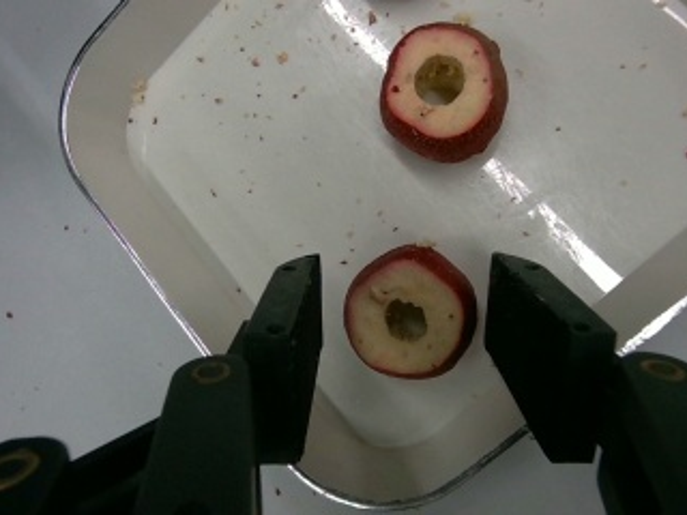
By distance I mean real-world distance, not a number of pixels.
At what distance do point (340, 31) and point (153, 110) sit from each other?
0.205 ft

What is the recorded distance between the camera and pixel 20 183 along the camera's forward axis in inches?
6.41

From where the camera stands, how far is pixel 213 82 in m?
0.140

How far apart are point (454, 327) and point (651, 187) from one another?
59 mm

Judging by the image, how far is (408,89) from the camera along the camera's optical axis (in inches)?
4.06

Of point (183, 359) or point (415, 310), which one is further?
point (183, 359)

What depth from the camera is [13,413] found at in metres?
0.159

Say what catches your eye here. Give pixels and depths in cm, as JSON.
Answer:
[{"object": "shallow metal tray", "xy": [104, 202], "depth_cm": 13.2}]

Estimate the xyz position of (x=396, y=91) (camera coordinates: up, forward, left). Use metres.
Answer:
(0.037, 0.104, -0.012)

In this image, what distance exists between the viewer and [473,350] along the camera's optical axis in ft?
0.382

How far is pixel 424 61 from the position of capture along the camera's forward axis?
0.102 meters

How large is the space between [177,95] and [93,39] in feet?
0.082

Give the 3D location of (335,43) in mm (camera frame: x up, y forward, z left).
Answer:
(59, 129, 2)

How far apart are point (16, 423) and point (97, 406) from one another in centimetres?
3.3

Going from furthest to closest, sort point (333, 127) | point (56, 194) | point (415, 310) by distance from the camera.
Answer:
point (56, 194) > point (333, 127) > point (415, 310)

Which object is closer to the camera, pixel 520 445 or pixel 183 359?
pixel 520 445

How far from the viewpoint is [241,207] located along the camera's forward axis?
136 mm

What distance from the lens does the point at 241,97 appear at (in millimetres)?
137
